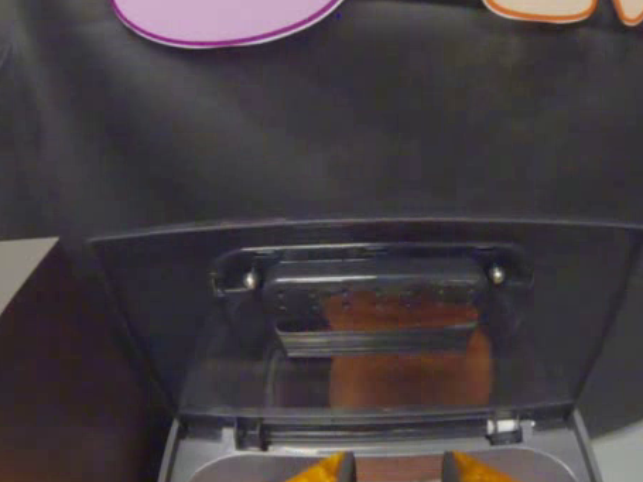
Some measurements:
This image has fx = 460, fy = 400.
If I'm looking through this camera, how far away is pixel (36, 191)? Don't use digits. Fifty-four centimetres
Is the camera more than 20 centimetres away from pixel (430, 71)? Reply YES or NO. YES
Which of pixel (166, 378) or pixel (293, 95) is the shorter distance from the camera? Pixel (166, 378)
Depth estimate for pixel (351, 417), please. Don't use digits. Thirty-seven centimetres
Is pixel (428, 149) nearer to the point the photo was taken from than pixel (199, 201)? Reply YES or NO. YES
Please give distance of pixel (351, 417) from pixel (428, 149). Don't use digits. Thirty-one centimetres
